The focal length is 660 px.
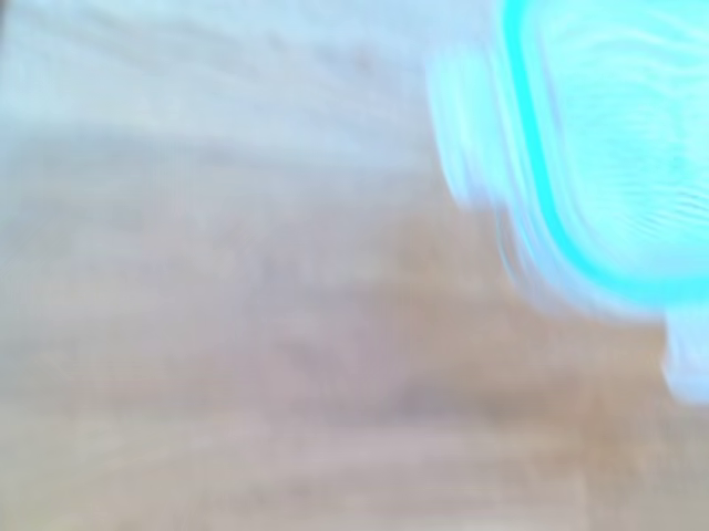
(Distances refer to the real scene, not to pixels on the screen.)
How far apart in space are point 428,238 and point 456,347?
0.046 meters

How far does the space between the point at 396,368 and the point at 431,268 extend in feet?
0.144

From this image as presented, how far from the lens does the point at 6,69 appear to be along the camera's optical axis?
0.798 feet

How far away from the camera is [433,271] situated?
10.52 inches

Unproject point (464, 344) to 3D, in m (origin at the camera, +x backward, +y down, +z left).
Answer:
(-0.261, 0.030, -0.040)

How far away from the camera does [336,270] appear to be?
0.257 meters

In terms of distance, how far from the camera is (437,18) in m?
0.307

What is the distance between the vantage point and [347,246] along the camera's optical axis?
26.1 cm

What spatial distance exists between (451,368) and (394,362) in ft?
0.075

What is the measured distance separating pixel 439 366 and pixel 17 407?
0.481 feet

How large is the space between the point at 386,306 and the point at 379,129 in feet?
0.253

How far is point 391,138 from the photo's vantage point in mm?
281

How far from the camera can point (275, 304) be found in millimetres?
247

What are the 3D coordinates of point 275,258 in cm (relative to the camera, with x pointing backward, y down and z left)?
(-25.2, -0.4, 3.4)

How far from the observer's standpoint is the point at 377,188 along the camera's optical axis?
27.2 cm

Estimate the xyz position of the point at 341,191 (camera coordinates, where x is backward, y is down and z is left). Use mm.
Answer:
(-268, -31, 9)

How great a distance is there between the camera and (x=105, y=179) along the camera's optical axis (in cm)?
24.2
